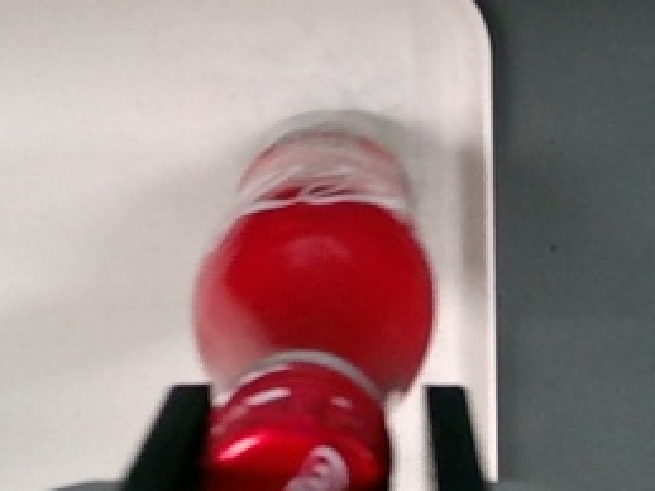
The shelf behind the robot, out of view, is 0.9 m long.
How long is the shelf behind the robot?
0.9 m
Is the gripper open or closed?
The gripper is open, with its fingers apart.
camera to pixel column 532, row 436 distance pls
0.338 metres.
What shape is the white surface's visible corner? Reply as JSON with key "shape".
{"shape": "rounded"}
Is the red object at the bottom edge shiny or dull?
Shiny
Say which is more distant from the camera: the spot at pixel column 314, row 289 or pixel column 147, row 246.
Pixel column 147, row 246.
